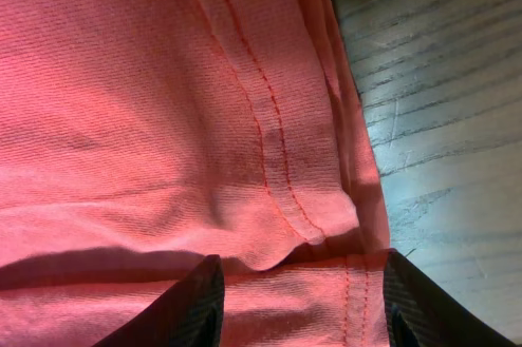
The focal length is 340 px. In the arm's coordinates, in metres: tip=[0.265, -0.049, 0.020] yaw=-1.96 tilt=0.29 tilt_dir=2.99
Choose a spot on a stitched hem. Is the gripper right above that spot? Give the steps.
Stitched hem: pixel (274, 157)
Spot straight below the gripper: (296, 224)
Gap right in the picture ≈ -0.007 m
Gap up in the picture ≈ 0.026 m
Picture right, in the arm's axes = (cos(yaw), sin(yaw)) = (cos(-1.96), sin(-1.96)) = (-0.379, -0.925)
Picture up, in the arm's axes = (-sin(yaw), cos(yaw)) = (0.925, -0.379)
Move = gap right × picture right + gap up × picture up = -0.007 × (-0.379, -0.925) + 0.026 × (0.925, -0.379) = (0.027, -0.003) m
New position = tip + move = (0.265, -0.049) + (0.027, -0.003) = (0.292, -0.052) m
Distance to move = √(0.027² + (-0.003)²) = 0.027 m
Lined up (within 0.02 m)? 0.027 ≥ 0.02, so no
